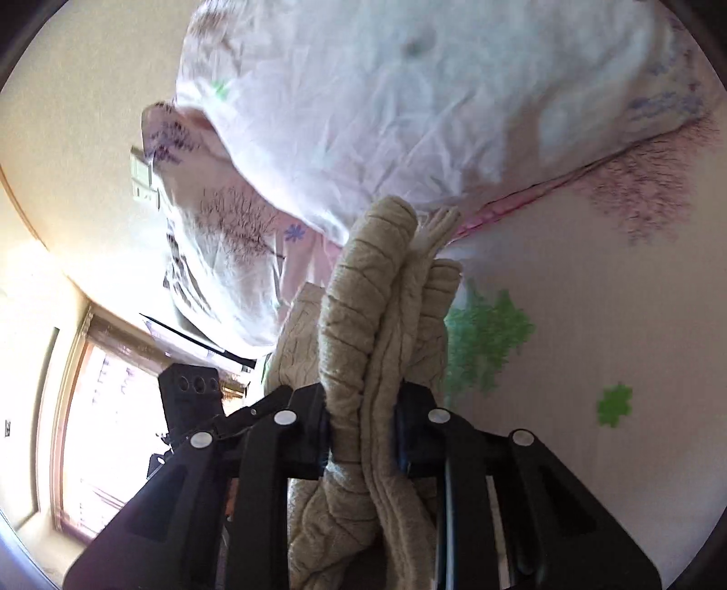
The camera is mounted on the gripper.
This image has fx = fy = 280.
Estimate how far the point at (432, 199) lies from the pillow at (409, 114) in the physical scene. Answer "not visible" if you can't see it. 7.2 cm
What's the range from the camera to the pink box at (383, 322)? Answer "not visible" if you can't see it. not visible
